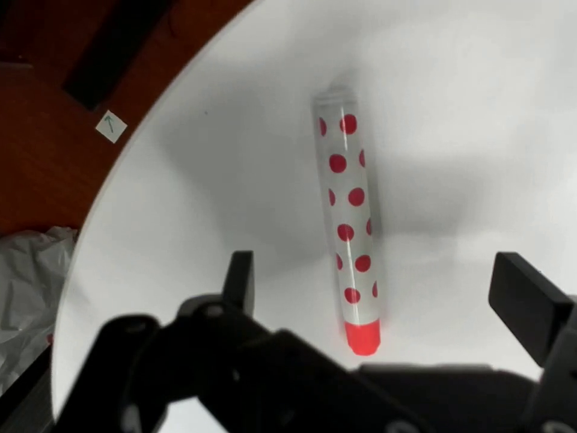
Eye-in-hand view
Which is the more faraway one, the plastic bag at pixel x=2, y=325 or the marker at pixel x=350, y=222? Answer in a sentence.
Seen from the camera, of the plastic bag at pixel x=2, y=325 and the marker at pixel x=350, y=222 the further one is the plastic bag.
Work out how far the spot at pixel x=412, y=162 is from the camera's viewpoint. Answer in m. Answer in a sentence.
As far as I can tell, the spot at pixel x=412, y=162 is 0.199m from the camera.
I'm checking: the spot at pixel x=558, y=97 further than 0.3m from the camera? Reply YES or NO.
NO
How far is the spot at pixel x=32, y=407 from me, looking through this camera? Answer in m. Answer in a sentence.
The spot at pixel x=32, y=407 is at a depth of 1.215m.
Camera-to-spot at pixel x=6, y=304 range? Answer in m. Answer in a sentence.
In this image, the depth of the spot at pixel x=6, y=304 is roughly 0.847m.
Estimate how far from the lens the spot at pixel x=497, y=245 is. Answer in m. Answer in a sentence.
The depth at the spot at pixel x=497, y=245 is 0.210m.
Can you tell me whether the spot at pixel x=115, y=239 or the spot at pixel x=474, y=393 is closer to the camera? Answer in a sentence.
When the spot at pixel x=115, y=239 and the spot at pixel x=474, y=393 are compared by distance to the camera, the closer is the spot at pixel x=474, y=393.
